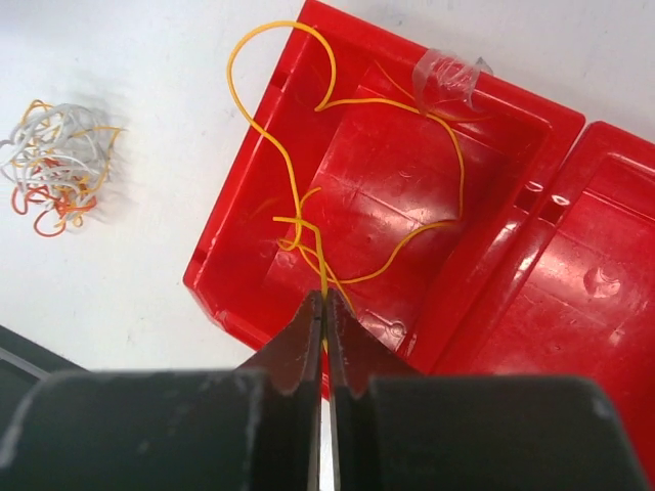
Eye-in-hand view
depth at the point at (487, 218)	0.175 m
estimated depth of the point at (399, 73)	0.166 m
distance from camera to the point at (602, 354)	0.209 m
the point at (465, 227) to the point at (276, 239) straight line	0.113 m
